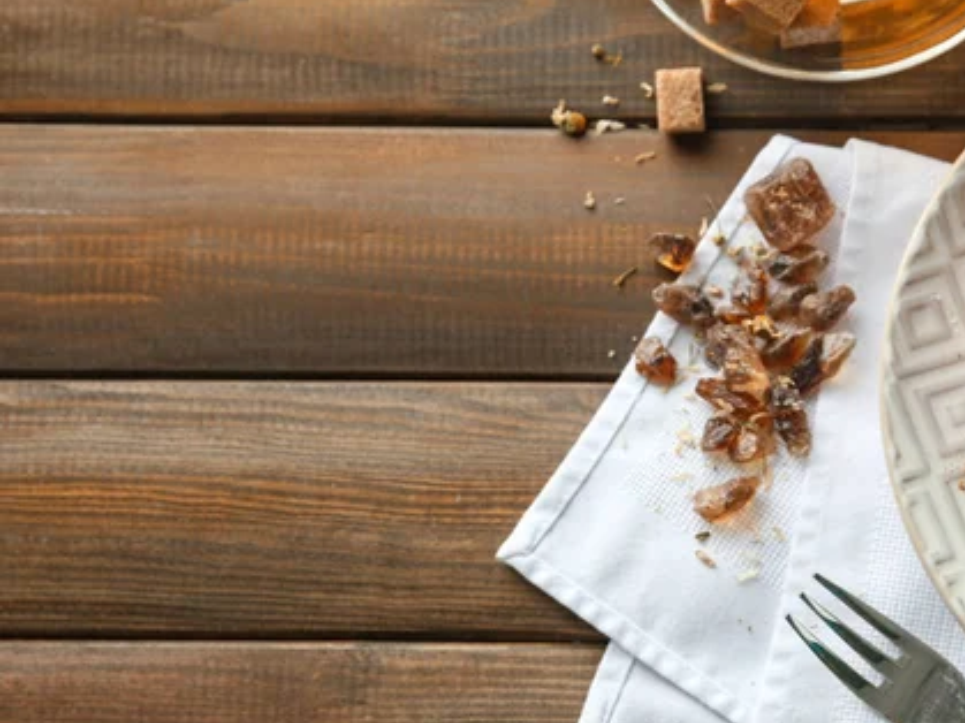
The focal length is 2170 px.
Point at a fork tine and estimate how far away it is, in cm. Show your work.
Pixel: (850, 636)
Edges: (802, 595), (887, 666)
Size in pixels = sqrt((887 - 802)^2 + (666 - 595)^2) = 111 px
True size: about 3.5 cm
Depth = focal length * true size / size in pixels = 2170 * 3.5 / 111 = 68.4 cm
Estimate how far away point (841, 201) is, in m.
0.717
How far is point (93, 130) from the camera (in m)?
0.736
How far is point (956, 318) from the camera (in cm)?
67.3
